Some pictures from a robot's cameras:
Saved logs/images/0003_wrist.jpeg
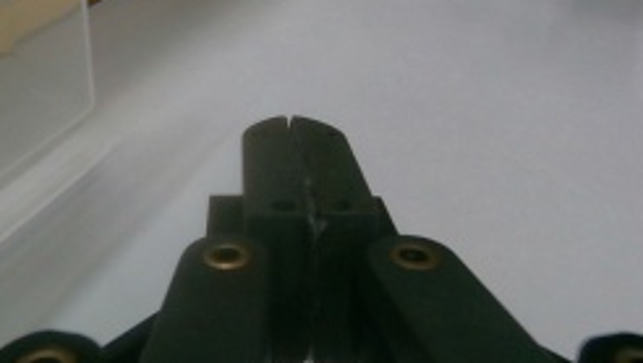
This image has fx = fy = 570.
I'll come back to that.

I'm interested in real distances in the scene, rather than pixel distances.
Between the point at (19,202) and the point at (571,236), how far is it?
I'd say 20.3 centimetres.
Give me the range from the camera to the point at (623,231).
It's 23.9 centimetres away.
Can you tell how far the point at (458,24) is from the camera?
32.6 centimetres, roughly.
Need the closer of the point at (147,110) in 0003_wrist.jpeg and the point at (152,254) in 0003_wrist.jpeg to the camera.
It's the point at (152,254) in 0003_wrist.jpeg.
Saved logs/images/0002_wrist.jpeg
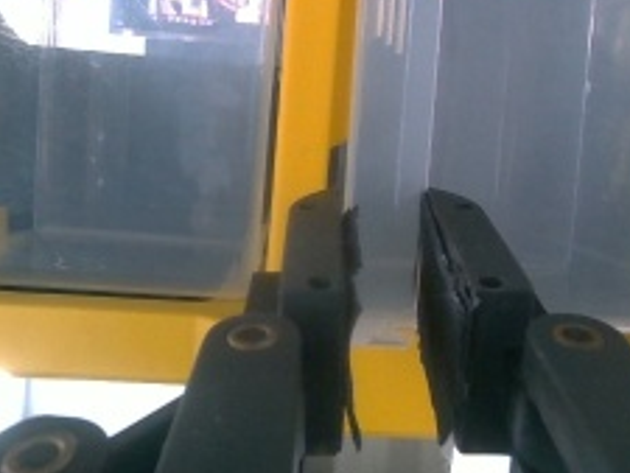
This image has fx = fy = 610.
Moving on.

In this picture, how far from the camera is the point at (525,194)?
Somewhere near 13.9 centimetres.
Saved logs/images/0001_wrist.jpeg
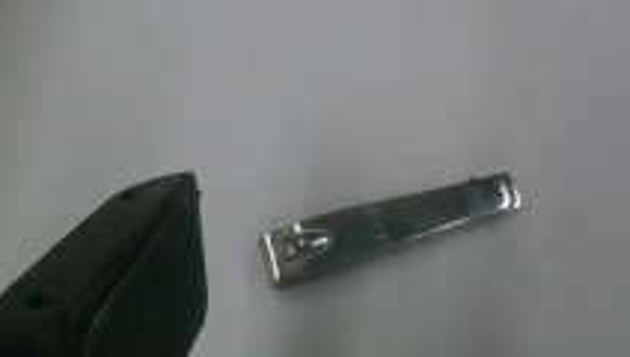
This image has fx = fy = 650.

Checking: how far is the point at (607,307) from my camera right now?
Its depth is about 13.6 centimetres.
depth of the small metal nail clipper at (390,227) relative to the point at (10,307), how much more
It's 7.5 centimetres deeper.
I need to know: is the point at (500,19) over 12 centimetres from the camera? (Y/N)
Y
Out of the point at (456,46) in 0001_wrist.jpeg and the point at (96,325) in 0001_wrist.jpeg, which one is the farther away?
It would be the point at (456,46) in 0001_wrist.jpeg.
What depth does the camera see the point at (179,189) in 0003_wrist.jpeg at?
Close to 20.7 centimetres.
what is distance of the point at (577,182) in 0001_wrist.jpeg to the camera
About 14.6 centimetres from the camera.
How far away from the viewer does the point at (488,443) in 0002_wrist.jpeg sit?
It's roughly 8.1 centimetres from the lens.
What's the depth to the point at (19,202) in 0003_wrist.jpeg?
Estimated at 18.8 centimetres.
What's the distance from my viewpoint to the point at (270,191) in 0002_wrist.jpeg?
It's roughly 12.1 centimetres from the lens.
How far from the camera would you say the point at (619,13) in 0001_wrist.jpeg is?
Somewhere near 15.9 centimetres.
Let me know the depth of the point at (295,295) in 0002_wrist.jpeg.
Maybe 7.8 centimetres.
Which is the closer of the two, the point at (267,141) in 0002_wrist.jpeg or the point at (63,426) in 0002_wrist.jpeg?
The point at (63,426) in 0002_wrist.jpeg is closest.
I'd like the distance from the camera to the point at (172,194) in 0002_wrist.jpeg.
12.7 centimetres or so.
